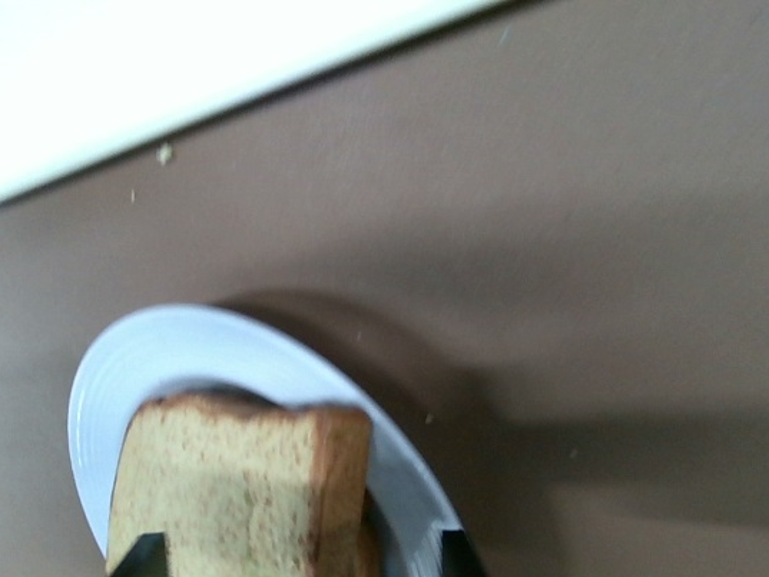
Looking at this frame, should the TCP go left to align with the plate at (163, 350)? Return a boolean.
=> true
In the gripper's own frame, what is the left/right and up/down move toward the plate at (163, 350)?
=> 6.0 cm to the left, 5.1 cm up
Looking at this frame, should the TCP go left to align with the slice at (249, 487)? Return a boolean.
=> true
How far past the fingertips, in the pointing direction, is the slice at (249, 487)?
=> approximately 2.0 cm
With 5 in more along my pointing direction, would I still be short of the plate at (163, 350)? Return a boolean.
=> false
